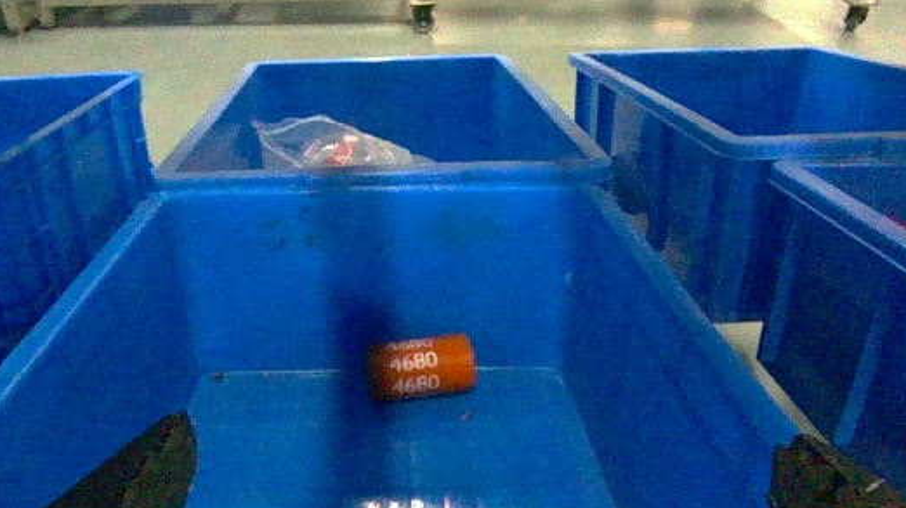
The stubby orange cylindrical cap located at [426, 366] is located forty-three centimetres from the end effector's fingertips.
